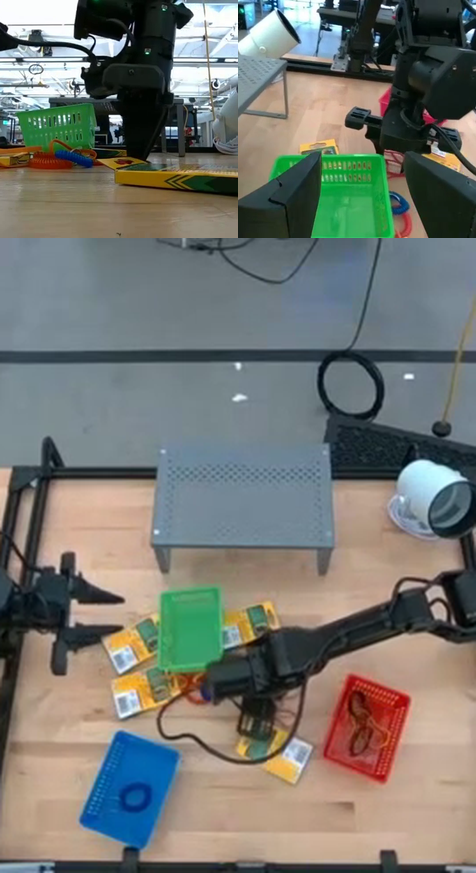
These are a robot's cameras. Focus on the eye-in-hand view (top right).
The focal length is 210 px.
Prompt: Estimate depth: the green basket near x=352, y=197. Answer in m. Just the number.
Response: 0.317

Prompt: From the hand camera, give the green basket near x=352, y=197's vertical offset from the gripper centerline. Answer in m. Just the number. Count down as positive.
Response: 0.160

